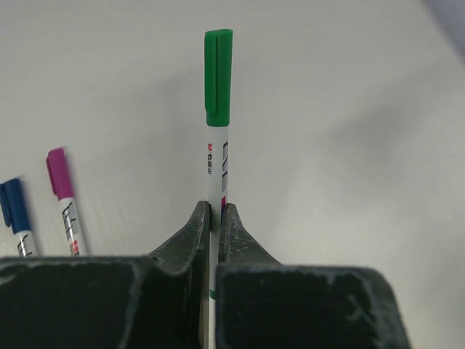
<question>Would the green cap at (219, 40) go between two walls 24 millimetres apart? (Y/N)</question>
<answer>Y</answer>
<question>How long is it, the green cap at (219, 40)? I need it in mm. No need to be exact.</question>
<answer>about 39 millimetres</answer>
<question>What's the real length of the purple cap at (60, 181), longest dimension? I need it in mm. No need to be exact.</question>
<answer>about 41 millimetres</answer>
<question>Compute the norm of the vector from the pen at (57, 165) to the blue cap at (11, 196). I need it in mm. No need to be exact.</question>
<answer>about 37 millimetres</answer>
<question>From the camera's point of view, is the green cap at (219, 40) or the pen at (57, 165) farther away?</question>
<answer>the pen</answer>
